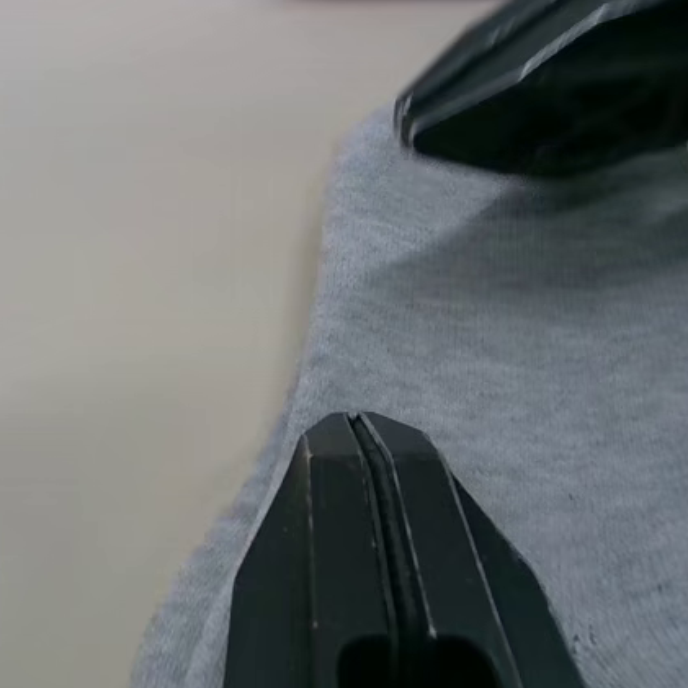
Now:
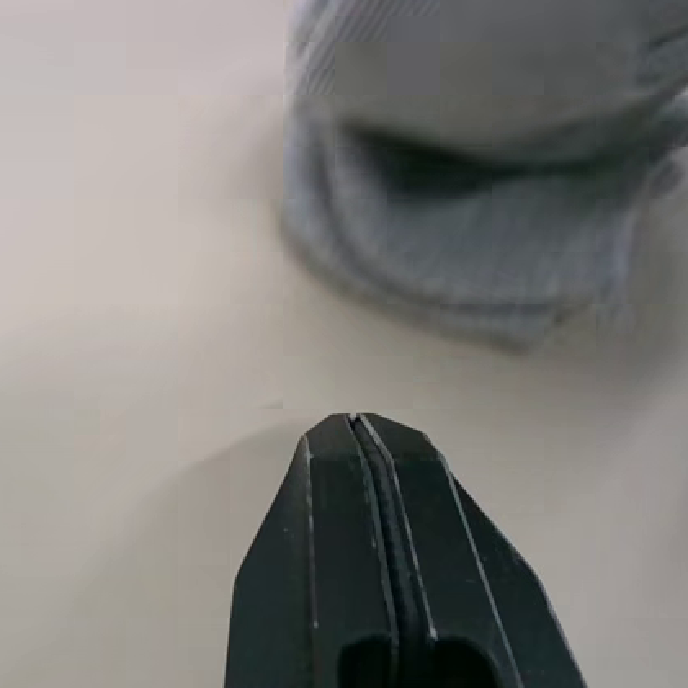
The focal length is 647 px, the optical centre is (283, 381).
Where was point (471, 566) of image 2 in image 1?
on the gripper
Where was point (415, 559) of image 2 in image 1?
on the gripper
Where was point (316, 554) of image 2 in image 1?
on the gripper
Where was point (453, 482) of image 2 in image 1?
on the gripper
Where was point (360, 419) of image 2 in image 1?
on the gripper
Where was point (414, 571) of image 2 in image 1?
on the gripper
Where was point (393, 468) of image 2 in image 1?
on the gripper
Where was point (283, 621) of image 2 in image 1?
on the gripper
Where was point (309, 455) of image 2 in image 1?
on the gripper
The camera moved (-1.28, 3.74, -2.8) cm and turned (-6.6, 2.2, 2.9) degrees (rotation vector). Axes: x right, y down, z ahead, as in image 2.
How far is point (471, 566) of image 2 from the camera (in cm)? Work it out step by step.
Match in image 1: it moves with the camera, so can't triangulate
Depth ~ 6.2 cm
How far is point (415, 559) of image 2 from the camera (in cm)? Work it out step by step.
Match in image 1: it moves with the camera, so can't triangulate
Depth ~ 6.3 cm
